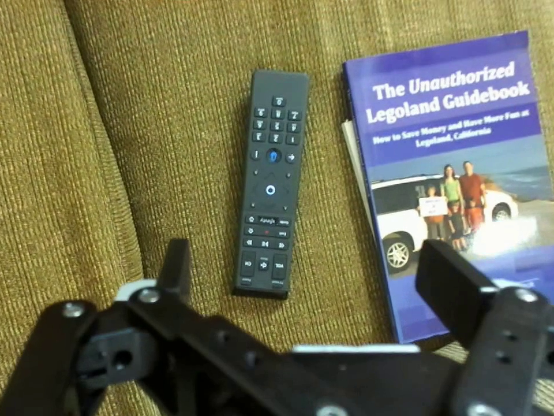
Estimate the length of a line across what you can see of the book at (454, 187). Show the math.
Actual span ~ 16.0 cm
Edge pixels: (365, 203), (549, 171)
Apparent span = sqrt((549 - 365)**2 + (203 - 171)**2) = 187 px
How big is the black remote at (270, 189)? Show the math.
Actual span ~ 17.9 cm
Edge pixels: (261, 296), (281, 71)
Apparent span = sqrt((281 - 261)**2 + (296 - 71)**2) = 226 px
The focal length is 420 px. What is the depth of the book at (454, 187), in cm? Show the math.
Depth = focal length * actual span / apparent span = 420 * 16.0 / 187 = 35.9 cm
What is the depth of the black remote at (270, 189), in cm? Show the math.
Depth = focal length * actual span / apparent span = 420 * 17.9 / 226 = 33.3 cm
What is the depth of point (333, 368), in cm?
8.9
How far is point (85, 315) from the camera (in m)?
0.106
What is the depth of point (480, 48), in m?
0.352
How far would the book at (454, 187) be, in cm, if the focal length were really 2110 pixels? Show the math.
Depth = focal length * actual span / apparent span = 2110 * 16.0 / 187 = 180.5 cm
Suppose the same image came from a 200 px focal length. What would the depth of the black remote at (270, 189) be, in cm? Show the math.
Depth = focal length * actual span / apparent span = 200 * 17.9 / 226 = 15.8 cm
